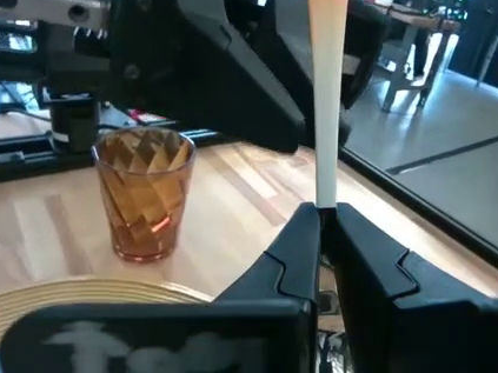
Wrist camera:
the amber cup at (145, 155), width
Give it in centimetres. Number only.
7.5
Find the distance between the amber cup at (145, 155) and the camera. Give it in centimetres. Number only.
38.3
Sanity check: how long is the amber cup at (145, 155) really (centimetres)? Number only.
13.0
